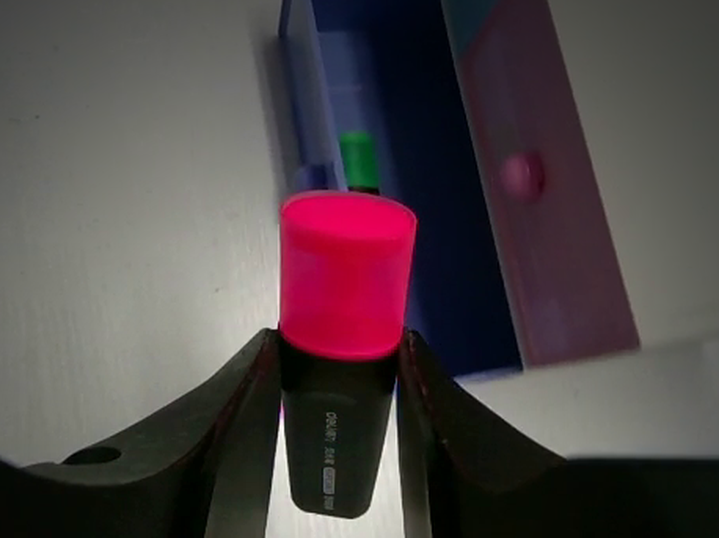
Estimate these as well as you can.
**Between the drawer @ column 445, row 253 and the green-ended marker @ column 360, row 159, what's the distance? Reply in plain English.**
Between the drawer @ column 445, row 253 and the green-ended marker @ column 360, row 159, the distance is 7.3 centimetres.

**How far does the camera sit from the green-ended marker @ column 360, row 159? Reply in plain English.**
From the viewpoint of this photo, the green-ended marker @ column 360, row 159 is 33.8 centimetres away.

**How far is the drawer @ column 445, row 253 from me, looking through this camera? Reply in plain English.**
From the look of it, the drawer @ column 445, row 253 is 35.6 centimetres from the camera.

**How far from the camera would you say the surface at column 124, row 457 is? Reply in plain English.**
The surface at column 124, row 457 lies at roughly 7.3 centimetres from the camera.

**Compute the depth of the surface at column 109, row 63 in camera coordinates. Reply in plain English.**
The surface at column 109, row 63 lies at roughly 34.4 centimetres from the camera.

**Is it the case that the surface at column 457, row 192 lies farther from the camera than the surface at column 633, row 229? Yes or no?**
yes

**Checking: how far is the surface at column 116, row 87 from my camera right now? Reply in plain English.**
From where the picture was taken, the surface at column 116, row 87 is about 34.2 centimetres away.

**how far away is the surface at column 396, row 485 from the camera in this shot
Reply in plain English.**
Relative to the camera, the surface at column 396, row 485 sits at a depth of 32.0 centimetres.

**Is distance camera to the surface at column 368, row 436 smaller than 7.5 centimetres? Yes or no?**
no

